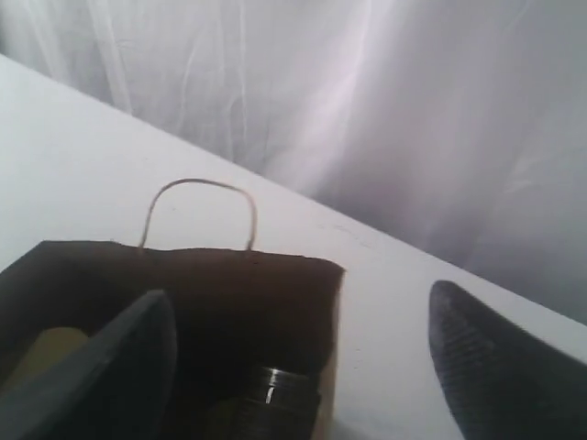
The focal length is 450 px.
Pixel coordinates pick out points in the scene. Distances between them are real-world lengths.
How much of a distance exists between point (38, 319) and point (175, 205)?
40.6 centimetres

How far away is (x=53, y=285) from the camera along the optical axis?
31.4cm

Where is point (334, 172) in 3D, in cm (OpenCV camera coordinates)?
(7.1, -4.8, 77.2)

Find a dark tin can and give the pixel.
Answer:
[276,395]

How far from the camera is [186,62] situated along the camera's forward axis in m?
0.805

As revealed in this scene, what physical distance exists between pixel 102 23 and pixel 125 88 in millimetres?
131

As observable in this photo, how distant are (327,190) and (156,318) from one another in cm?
70.8

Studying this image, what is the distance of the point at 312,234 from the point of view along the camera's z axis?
0.682m

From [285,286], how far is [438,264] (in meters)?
0.408

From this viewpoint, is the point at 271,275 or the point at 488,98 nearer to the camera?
the point at 271,275

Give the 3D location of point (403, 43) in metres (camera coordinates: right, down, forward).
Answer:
(0.139, -0.198, 0.573)

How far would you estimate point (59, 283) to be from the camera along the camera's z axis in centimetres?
31.7

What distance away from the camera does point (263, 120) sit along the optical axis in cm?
79.1

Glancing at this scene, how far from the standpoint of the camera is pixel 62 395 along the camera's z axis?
0.073 meters

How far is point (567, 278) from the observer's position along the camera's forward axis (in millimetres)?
669

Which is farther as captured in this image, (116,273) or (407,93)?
(407,93)

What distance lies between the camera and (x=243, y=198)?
72.7 cm

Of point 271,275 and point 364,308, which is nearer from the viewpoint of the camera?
point 271,275
